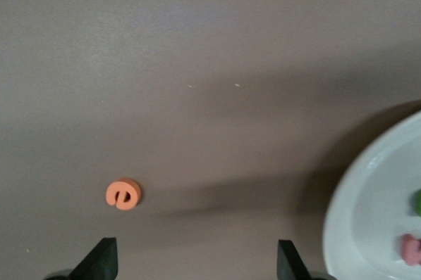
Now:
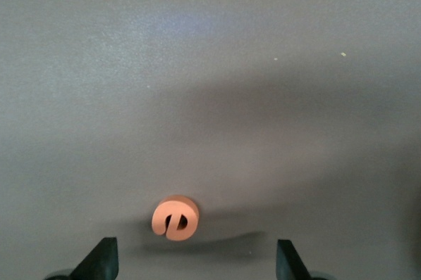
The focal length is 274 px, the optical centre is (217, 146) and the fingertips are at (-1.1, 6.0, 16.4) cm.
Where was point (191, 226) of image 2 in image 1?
[133, 200]
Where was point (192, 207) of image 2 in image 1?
[134, 187]
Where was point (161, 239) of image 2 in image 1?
[112, 208]
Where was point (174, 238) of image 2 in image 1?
[121, 207]
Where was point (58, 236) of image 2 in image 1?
[38, 204]
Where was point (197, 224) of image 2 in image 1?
[138, 198]
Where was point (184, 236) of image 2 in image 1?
[128, 206]
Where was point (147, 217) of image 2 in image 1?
[102, 191]
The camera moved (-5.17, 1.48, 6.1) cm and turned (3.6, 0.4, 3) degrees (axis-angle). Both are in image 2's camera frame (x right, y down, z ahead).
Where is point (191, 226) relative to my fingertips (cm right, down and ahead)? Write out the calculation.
In image 1: (133, 200)
Lens distortion: small
Corrected for the turn = (133, 200) rotated by (-3.6, -0.4, -3) degrees = (133, 223)
Parallax in x = 133 − 191 = -58 px
Pixels from centre = 133 − 217 = -84 px
Depth = (focal length × move right − pixels from centre × move ahead) / parallax = (274 × (-5.17) − (-84) × 6.1) / (-58) = (-1416.58 − (-512.4)) / (-58) = -904.18 / (-58) = 15.6 cm
Right of the camera = (x − centre x) × depth / focal length = (191 − 217) × 15.6 / 274 = -1.5 cm
Down from the camera = (y − centre y) × depth / focal length = (226 − 146) × 15.6 / 274 = 4.6 cm
Offset = (right, down, depth) − fingertips = (-1.5, 4.6, 15.6) − (-1.1, 6.0, 16.4) = (-0.4, -1.4, -0.8) cm
Between the fingers? maybe
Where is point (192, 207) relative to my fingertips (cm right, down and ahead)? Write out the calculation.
In image 1: (134, 187)
Lens distortion: small
Corrected for the turn = (134, 187) rotated by (-3.6, -0.4, -3) degrees = (134, 209)
Parallax in x = 134 − 192 = -58 px
Pixels from centre = 134 − 217 = -83 px
Depth = (focal length × move right − pixels from centre × move ahead) / parallax = (274 × (-5.17) − (-83) × 6.1) / (-58) = (-1416.58 − (-506.3)) / (-58) = -910.28 / (-58) = 15.7 cm
Right of the camera = (x − centre x) × depth / focal length = (192 − 217) × 15.7 / 274 = -1.4 cm
Down from the camera = (y − centre y) × depth / focal length = (207 − 146) × 15.7 / 274 = 3.5 cm
Offset = (right, down, depth) − fingertips = (-1.4, 3.5, 15.7) − (-1.1, 6.0, 16.4) = (-0.3, -2.5, -0.7) cm
Between the fingers? no
